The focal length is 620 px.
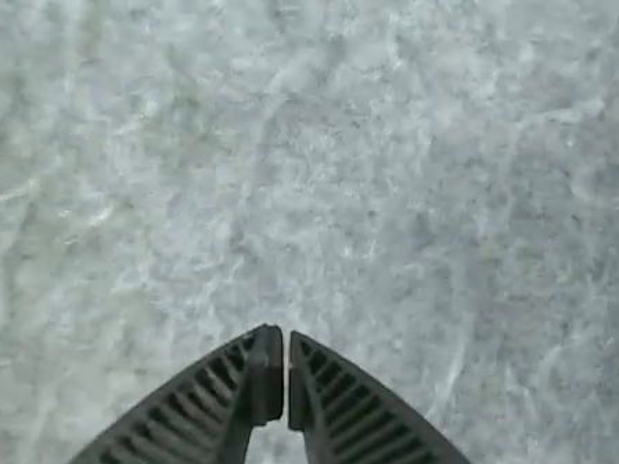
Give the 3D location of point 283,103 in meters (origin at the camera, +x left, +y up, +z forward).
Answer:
(0.008, 0.038, 0.188)

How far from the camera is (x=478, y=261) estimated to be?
184mm

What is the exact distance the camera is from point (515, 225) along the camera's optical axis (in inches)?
7.20

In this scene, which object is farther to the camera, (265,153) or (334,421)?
(265,153)

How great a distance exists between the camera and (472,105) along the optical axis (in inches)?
7.23

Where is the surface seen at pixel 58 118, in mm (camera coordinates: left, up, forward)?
(75, 34, 191)

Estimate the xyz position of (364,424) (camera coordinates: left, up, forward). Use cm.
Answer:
(-0.9, -3.1, 10.1)

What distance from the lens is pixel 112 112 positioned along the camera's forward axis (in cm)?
19.0

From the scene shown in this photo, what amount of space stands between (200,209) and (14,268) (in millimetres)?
59

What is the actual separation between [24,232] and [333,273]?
0.094 meters

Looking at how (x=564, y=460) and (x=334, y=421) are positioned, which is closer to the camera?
(x=334, y=421)

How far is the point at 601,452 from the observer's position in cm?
18.2

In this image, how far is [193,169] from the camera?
18.9cm

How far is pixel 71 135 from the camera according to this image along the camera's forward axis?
0.191 m

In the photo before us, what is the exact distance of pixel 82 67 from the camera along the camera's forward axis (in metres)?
0.191

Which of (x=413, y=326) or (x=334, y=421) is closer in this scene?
(x=334, y=421)

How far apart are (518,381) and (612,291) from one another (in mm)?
38

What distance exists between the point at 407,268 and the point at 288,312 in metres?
0.038

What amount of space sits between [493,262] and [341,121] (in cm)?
6.2

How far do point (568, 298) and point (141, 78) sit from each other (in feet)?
0.468

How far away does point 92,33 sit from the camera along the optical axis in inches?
7.51
